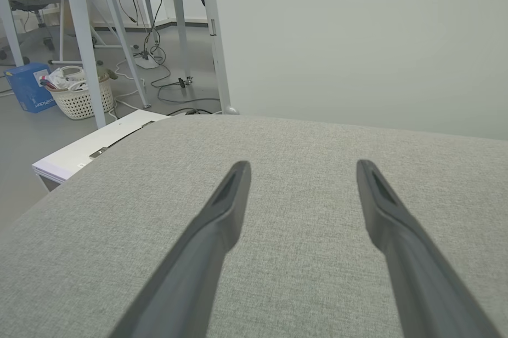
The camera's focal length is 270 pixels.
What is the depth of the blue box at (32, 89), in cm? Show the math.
Actual size ≈ 21.6 cm
Endpoints: (24, 64), (39, 111)
Apparent size = sqrt((39 - 24)^2 + (111 - 64)^2) = 49 px
Depth = focal length * actual size / apparent size = 270 * 21.6 / 49 = 119.0 cm
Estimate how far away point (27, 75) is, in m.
1.145
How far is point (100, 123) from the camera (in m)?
0.975
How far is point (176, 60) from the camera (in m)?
1.870
